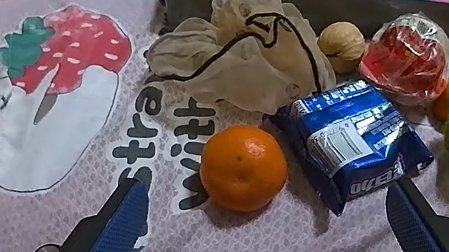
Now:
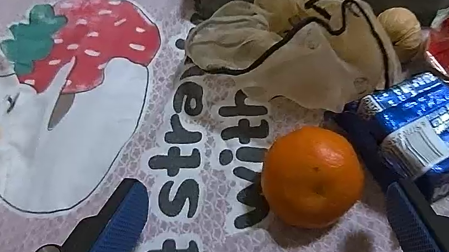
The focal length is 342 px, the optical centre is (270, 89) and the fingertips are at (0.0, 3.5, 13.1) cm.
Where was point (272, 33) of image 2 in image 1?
[218, 46]
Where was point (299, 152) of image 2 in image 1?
[229, 146]
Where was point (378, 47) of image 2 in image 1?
[307, 57]
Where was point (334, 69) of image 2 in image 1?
[268, 77]
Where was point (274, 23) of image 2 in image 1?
[222, 37]
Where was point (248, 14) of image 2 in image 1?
[201, 29]
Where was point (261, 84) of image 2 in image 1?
[211, 90]
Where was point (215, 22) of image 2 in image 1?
[173, 36]
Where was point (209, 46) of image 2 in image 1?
[166, 57]
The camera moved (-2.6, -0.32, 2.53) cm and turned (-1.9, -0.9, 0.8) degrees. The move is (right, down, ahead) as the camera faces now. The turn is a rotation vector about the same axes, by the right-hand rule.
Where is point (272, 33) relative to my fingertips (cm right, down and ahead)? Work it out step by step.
Same point in image 1: (218, 46)
Lens distortion: small
Corrected for the turn = (218, 46) rotated by (1.9, 0.9, -0.8) degrees = (223, 35)
Disparity in x = 223 - 272 = -49 px
Pixels from centre = 223 - 270 = -47 px
Depth = (focal length * move right - pixels from centre * move ahead) / disparity = (342 * (-2.6) - (-47) * 2.53) / (-49) = (-889.2 - (-118.91)) / (-49) = -770.29 / (-49) = 15.7 cm
Right of the camera = (x - centre x) * depth / focal length = (272 - 270) * 15.7 / 342 = 0.1 cm
Down from the camera = (y - centre y) * depth / focal length = (33 - 89) * 15.7 / 342 = -2.6 cm
Offset = (right, down, depth) - fingertips = (0.1, -2.6, 15.7) - (0.0, 3.5, 13.1) = (0.1, -6.1, 2.6) cm
Between the fingers? no
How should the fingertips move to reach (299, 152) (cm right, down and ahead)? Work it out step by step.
Same point in image 1: (229, 146)
Lens distortion: small
Corrected for the turn = (229, 146) rotated by (1.9, 0.9, -0.8) degrees = (235, 135)
Disparity in x = 235 - 299 = -64 px
Pixels from centre = 235 - 270 = -35 px
Depth = (focal length * move right - pixels from centre * move ahead) / disparity = (342 * (-2.6) - (-35) * 2.53) / (-64) = (-889.2 - (-88.55)) / (-64) = -800.65 / (-64) = 12.5 cm
Right of the camera = (x - centre x) * depth / focal length = (299 - 270) * 12.5 / 342 = 1.1 cm
Down from the camera = (y - centre y) * depth / focal length = (152 - 89) * 12.5 / 342 = 2.3 cm
Offset = (right, down, depth) - fingertips = (1.1, 2.3, 12.5) - (0.0, 3.5, 13.1) = (1.1, -1.2, -0.6) cm
Between the fingers? maybe
